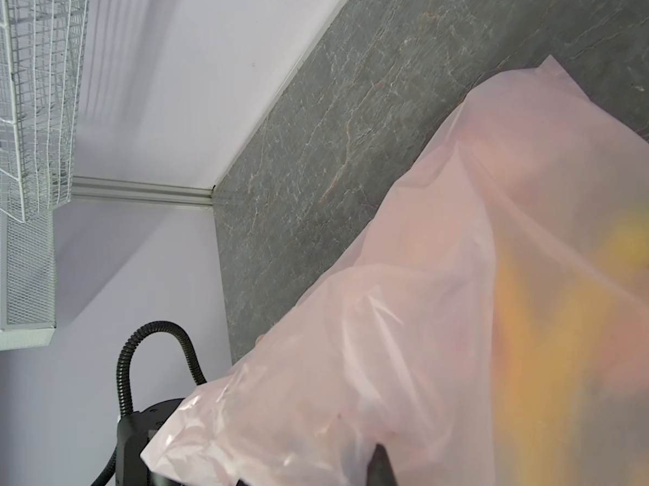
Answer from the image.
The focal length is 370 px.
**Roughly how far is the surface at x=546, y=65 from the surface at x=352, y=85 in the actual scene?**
8.7 inches

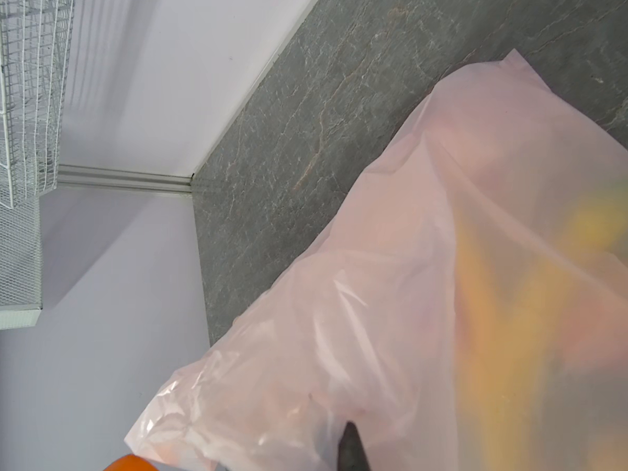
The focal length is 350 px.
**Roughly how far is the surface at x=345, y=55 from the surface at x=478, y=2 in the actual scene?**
6.1 inches

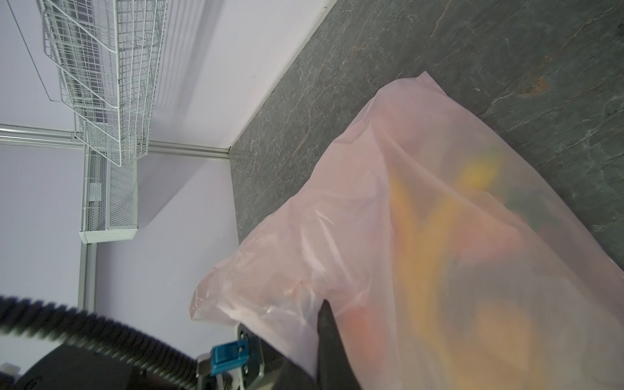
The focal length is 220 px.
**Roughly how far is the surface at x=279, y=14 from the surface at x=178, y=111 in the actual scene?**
15.8 inches

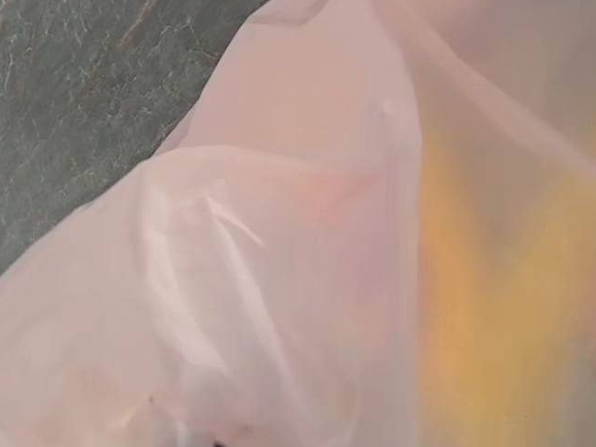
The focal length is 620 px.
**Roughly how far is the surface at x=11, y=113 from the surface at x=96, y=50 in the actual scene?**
6.3 inches

